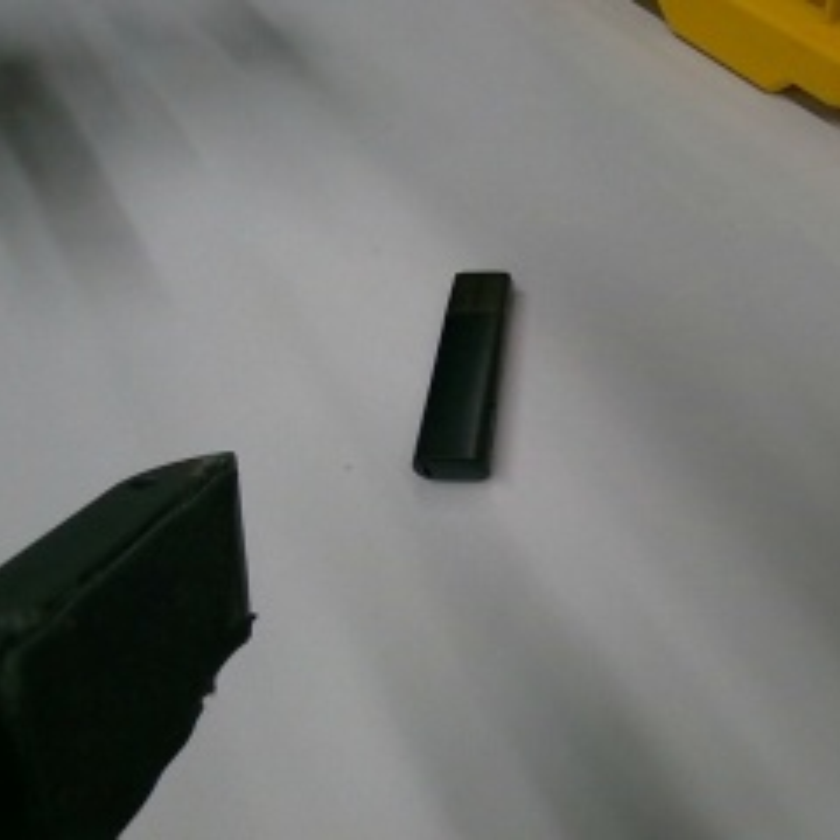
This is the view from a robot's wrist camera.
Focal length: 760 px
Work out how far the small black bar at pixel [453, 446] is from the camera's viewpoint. Around 17.8 centimetres.
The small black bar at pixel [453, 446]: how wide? Probably around 1.6 centimetres.
